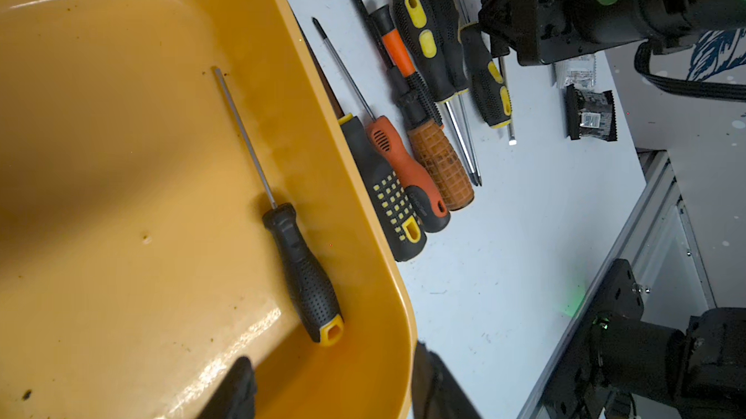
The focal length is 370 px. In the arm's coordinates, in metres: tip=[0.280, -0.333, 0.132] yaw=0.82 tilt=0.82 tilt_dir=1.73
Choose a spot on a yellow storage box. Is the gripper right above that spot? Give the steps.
Yellow storage box: at (36, 119)
Going straight down, the gripper lands at: (212, 295)
Offset right in the image ≈ -0.077 m
Offset up in the image ≈ 0.075 m
Image right, in the arm's axes = (cos(yaw), sin(yaw)) = (cos(0.82), sin(0.82)) = (0.682, 0.731)
Image up, in the arm's axes = (-sin(yaw), cos(yaw)) = (-0.731, 0.682)
Move = offset right × image right + offset up × image up = -0.077 × (0.682, 0.731) + 0.075 × (-0.731, 0.682) = (-0.107, -0.005) m
Goal = tip + move = (0.280, -0.333) + (-0.107, -0.005) = (0.173, -0.338) m
Distance to move = √((-0.107)² + (-0.005)²) = 0.107 m
Lined up (within 0.02 m)? 0.107 ≥ 0.02, so no
